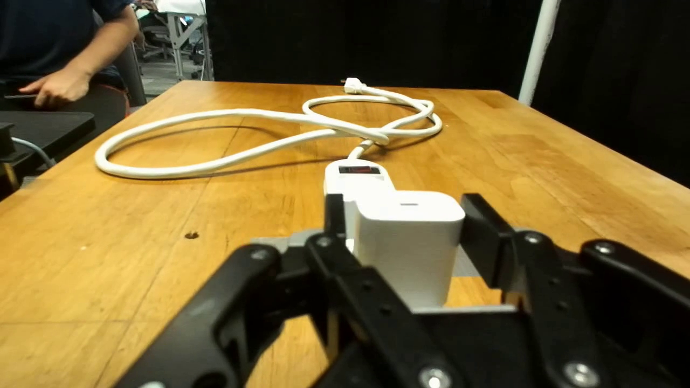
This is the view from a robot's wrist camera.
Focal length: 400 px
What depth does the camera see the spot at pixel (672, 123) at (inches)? around 20.0 inches
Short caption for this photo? Gripper at a white charger and power strip
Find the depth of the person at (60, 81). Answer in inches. around 43.0 inches
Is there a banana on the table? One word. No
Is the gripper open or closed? Partly open, around an object
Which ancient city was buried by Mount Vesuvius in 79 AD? Pompeii was buried when Mount Vesuvius erupted in 79 AD.
